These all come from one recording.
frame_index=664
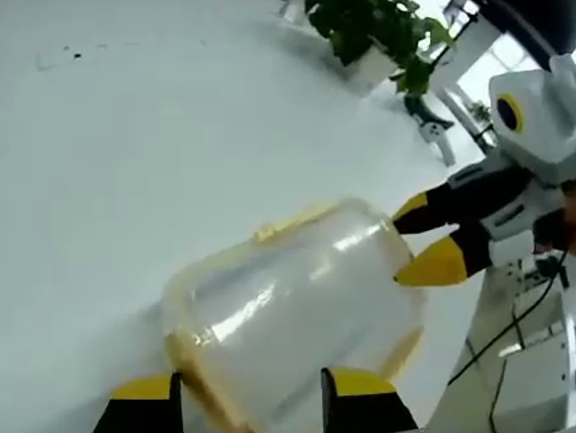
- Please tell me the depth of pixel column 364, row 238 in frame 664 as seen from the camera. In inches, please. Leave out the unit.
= 7.4
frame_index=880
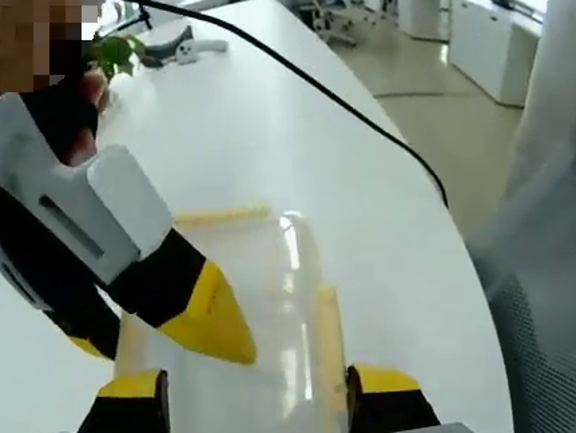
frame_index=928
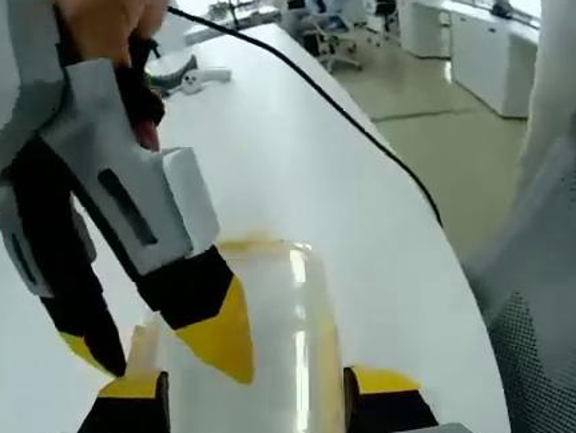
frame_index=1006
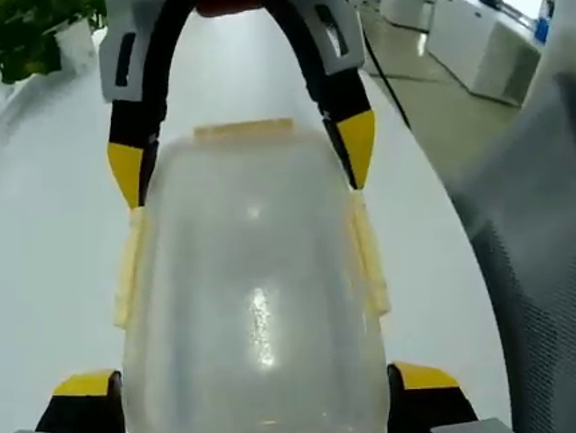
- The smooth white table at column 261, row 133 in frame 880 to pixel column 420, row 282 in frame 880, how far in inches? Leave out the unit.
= 10.0
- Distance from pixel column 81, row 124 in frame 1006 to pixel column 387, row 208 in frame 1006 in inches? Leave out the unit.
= 15.2
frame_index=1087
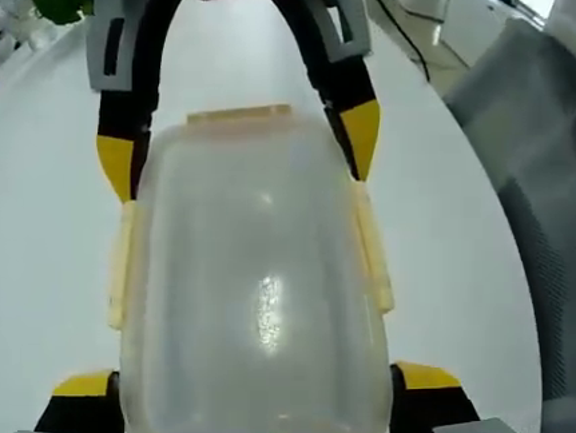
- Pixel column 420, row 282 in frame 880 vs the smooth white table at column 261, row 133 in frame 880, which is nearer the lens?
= pixel column 420, row 282 in frame 880
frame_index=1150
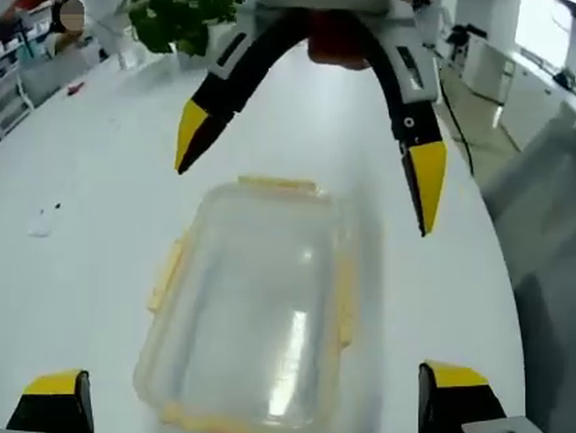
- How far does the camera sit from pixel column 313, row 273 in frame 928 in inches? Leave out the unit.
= 9.4
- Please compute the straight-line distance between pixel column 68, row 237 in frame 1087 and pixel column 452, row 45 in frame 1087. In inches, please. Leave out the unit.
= 126.0
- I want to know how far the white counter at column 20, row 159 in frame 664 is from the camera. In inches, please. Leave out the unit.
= 6.1
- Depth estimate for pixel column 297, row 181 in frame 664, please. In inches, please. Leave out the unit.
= 12.0
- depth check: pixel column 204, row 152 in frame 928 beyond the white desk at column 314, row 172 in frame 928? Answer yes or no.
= Yes
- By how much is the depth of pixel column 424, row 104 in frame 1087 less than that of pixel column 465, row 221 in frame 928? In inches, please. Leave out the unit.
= 35.9
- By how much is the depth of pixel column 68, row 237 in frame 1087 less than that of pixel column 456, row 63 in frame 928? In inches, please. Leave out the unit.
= 76.2
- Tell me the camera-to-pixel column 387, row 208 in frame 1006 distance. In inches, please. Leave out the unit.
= 8.9
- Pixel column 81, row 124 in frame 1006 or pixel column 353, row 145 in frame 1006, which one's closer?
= pixel column 353, row 145 in frame 1006
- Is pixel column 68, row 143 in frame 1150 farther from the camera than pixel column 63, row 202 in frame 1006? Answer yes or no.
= Yes
